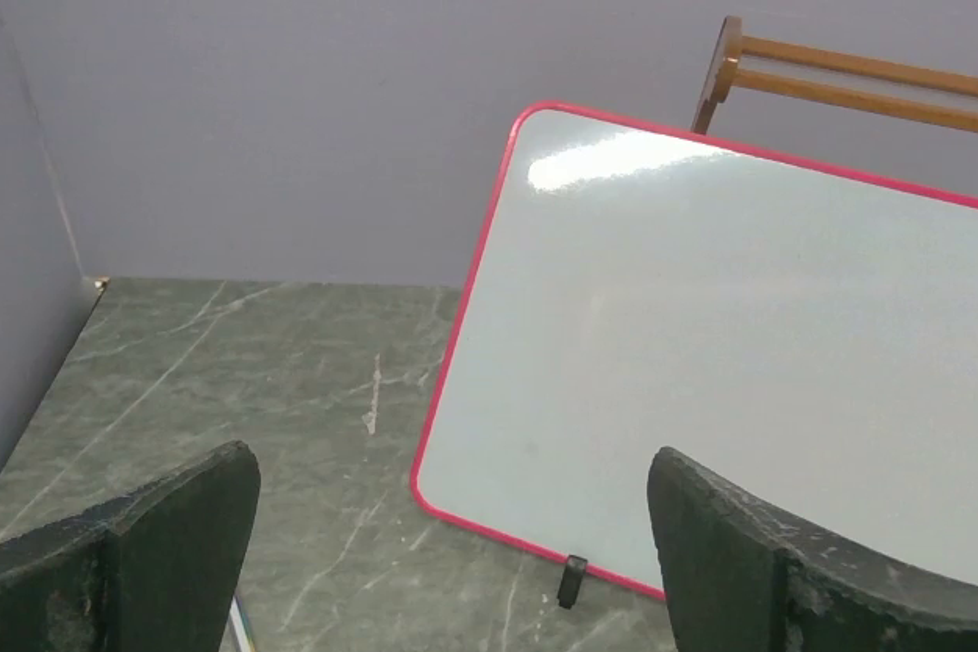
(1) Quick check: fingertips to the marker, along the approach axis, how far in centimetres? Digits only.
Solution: 6.1
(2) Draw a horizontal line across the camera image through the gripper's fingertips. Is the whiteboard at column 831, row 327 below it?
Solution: No.
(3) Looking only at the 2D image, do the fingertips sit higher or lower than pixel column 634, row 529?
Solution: Higher.
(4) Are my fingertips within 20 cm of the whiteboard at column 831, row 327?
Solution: No.
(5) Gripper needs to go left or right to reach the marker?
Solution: left
